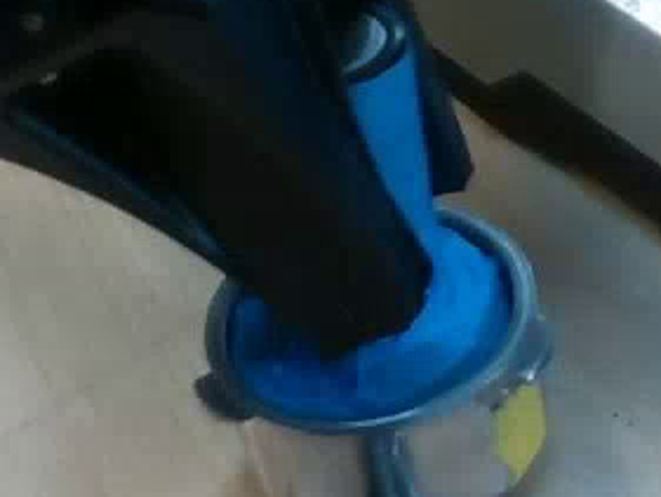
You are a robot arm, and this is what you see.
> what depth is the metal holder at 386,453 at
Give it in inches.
9.5 inches
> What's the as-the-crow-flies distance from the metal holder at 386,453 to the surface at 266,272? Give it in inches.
1.6 inches
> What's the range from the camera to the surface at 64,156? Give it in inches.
8.2 inches
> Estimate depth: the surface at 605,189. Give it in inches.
12.9 inches
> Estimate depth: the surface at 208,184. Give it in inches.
8.2 inches
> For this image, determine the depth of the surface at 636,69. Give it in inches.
11.5 inches
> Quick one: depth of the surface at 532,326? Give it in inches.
9.7 inches
